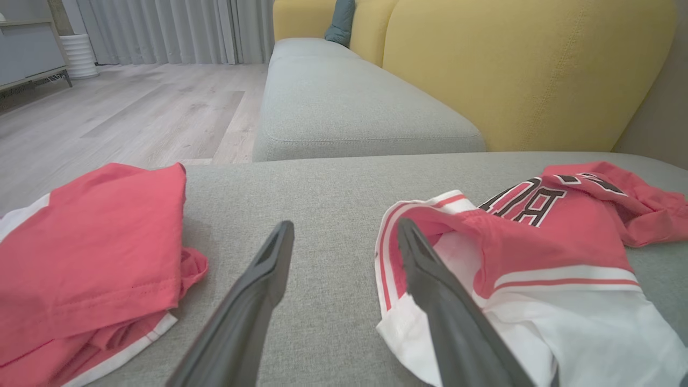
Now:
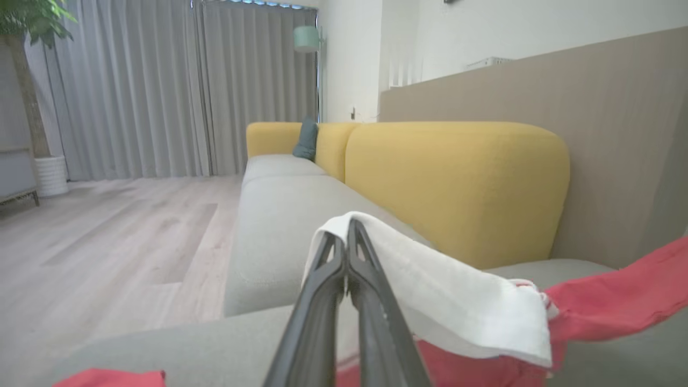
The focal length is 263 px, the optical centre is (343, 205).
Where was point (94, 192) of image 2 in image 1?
[122, 75]
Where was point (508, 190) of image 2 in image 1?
[590, 59]
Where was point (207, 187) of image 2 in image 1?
[233, 75]
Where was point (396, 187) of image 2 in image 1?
[444, 66]
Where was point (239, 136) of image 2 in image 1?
[265, 21]
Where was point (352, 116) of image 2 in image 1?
out of view
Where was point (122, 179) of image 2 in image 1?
[148, 64]
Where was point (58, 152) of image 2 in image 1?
[81, 30]
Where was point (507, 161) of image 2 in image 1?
[599, 18]
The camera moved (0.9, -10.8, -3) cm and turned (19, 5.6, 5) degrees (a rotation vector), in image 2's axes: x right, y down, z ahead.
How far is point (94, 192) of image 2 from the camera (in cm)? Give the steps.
Match in image 1: (122, 75)
Lens distortion: too large to triangulate
Depth by eye ≈ 257.3 cm
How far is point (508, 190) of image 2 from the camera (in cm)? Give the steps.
Match in image 1: (590, 59)
Lens distortion: too large to triangulate
Depth by eye ≈ 63.7 cm
